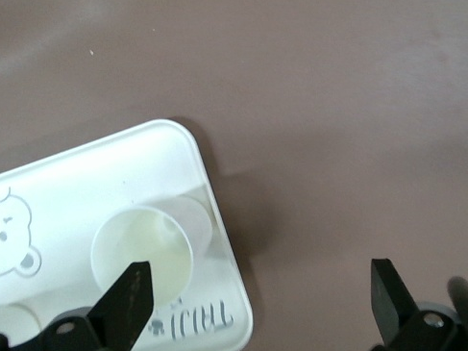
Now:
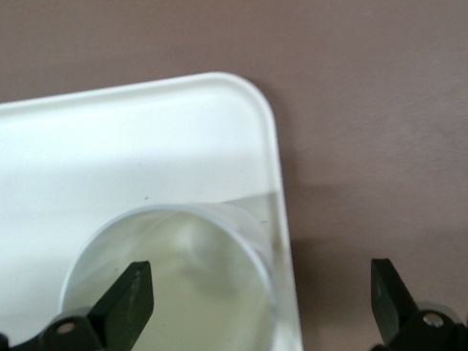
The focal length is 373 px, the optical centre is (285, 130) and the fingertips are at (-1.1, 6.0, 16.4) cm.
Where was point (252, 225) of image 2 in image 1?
[195, 207]
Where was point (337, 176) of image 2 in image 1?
[245, 166]
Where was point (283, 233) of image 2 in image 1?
[214, 207]
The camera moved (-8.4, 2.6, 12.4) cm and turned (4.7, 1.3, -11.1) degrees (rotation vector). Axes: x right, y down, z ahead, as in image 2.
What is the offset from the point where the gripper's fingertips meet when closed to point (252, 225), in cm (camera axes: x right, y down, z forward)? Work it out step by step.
In image 1: (195, 207)
Lens distortion: small
Corrected for the turn = (195, 207) rotated by (-4.7, -1.3, 11.1) degrees = (168, 220)
Parallax in x = 168 - 252 = -84 px
Pixels from centre = 168 - 285 = -117 px
Depth = (focal length × move right - pixels from centre × move ahead) / parallax = (373 × (-8.4) - (-117) × 12.4) / (-84) = (-3133.2 - (-1450.8)) / (-84) = -1682.4 / (-84) = 20.0 cm
Right of the camera = (x - centre x) × depth / focal length = (252 - 285) × 20.0 / 373 = -1.8 cm
Down from the camera = (y - centre y) × depth / focal length = (225 - 130) × 20.0 / 373 = 5.1 cm
From the fingertips = (right, down, depth) - fingertips = (-1.8, 5.1, 20.0) - (-1.1, 6.0, 16.4) = (-0.7, -0.9, 3.6) cm
Between the fingers? no
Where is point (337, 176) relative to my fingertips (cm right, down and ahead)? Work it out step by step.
In image 1: (245, 166)
Lens distortion: small
Corrected for the turn = (245, 166) rotated by (-4.7, -1.3, 11.1) degrees = (227, 188)
Parallax in x = 227 - 337 = -110 px
Pixels from centre = 227 - 285 = -58 px
Depth = (focal length × move right - pixels from centre × move ahead) / parallax = (373 × (-8.4) - (-58) × 12.4) / (-110) = (-3133.2 - (-719.2)) / (-110) = -2414 / (-110) = 21.9 cm
Right of the camera = (x - centre x) × depth / focal length = (337 - 285) × 21.9 / 373 = 3.1 cm
Down from the camera = (y - centre y) × depth / focal length = (176 - 130) × 21.9 / 373 = 2.7 cm
From the fingertips = (right, down, depth) - fingertips = (3.1, 2.7, 21.9) - (-1.1, 6.0, 16.4) = (4.2, -3.3, 5.5) cm
Between the fingers? no
